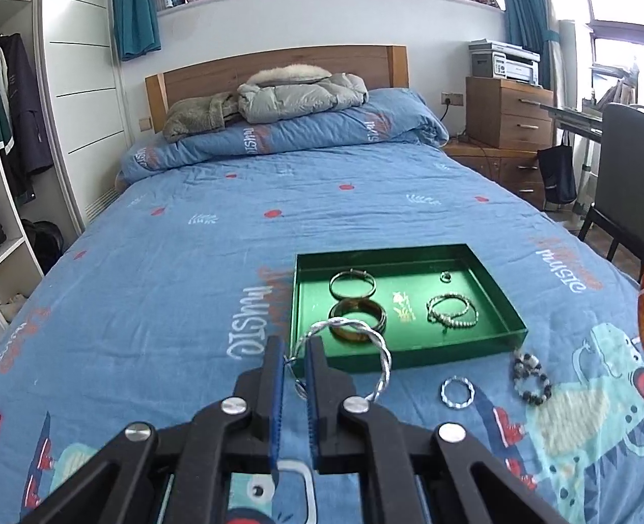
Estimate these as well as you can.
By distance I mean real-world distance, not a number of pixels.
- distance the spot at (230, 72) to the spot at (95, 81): 0.81 meters.
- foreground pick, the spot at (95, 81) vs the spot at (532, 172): The spot at (95, 81).
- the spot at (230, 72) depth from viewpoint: 1.51 meters.
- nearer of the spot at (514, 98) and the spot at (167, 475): The spot at (167, 475).
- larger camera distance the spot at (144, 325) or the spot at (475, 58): The spot at (475, 58).
